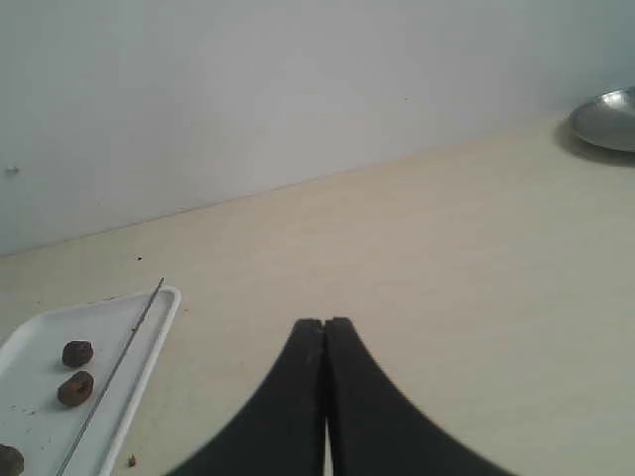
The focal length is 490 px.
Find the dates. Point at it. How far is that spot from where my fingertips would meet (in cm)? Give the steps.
Where the fingertips would meet: at (321, 355), depth ≈ 12.0 cm
Dates: at (77, 354), depth ≈ 44.7 cm
Ahead = object depth − fingertip depth = 44.7 − 12.0 = 32.7 cm
Right of the fingertips ≈ -21.7 cm
Down from the fingertips ≈ 9.0 cm
Total distance = √(ahead² + right² + down²) = √(32.7² + (-21.7)² + 9.0²) = 40.3 cm
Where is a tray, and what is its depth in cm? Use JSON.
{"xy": [149, 348], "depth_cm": 45.0}
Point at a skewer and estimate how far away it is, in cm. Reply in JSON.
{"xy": [119, 362], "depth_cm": 44.4}
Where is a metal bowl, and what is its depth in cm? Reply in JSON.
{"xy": [606, 121], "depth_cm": 58.4}
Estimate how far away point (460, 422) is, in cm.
30.7
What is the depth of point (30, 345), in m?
0.503
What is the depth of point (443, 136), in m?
0.657
